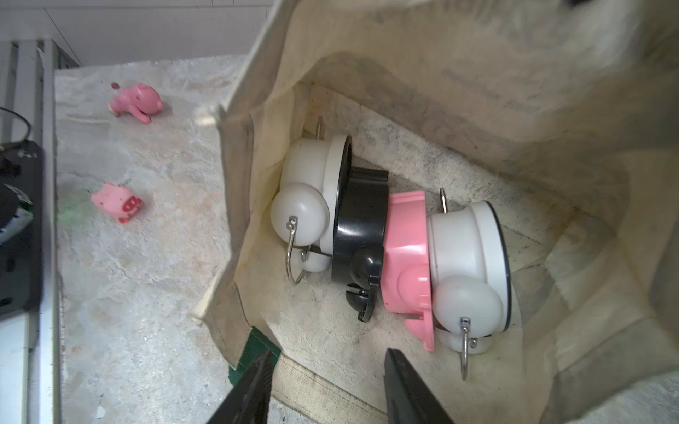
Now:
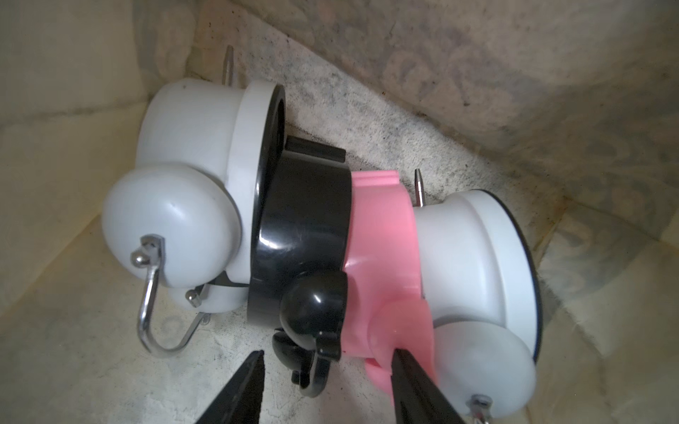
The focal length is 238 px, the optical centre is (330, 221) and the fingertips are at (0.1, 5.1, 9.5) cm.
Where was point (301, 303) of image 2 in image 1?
[361, 262]
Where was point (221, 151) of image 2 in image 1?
[320, 177]
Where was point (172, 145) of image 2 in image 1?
[298, 174]
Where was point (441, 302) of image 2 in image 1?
[450, 268]
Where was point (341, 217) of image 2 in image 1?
[381, 218]
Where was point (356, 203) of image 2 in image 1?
[392, 212]
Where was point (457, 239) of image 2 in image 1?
[462, 233]
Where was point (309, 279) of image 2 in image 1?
[365, 249]
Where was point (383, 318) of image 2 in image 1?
[404, 276]
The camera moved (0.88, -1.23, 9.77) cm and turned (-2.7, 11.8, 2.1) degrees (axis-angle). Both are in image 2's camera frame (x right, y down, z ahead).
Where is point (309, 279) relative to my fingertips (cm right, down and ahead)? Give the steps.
Match in image 1: (365, 249)
Lens distortion: small
With the camera's turn undone = (365, 249) rotated by (2.7, -11.8, -2.1) degrees = (316, 237)
Parallax in y = 237 - 279 = -42 px
Pixels from centre = 237 - 221 = 16 px
Depth = (focal length * move down - pixels from centre * move ahead) / parallax = (238 * (-1.23) - 16 * 9.77) / (-42) = (-292.74 - 156.32) / (-42) = -449.06 / (-42) = 10.7 cm
Right of the camera: about -0.9 cm
Down from the camera: about 2.4 cm
From the fingertips = (right, down, depth) - fingertips = (-0.9, 2.4, 10.7) - (0.1, 5.1, 9.5) = (-1.0, -2.7, 1.2) cm
Between the fingers? no
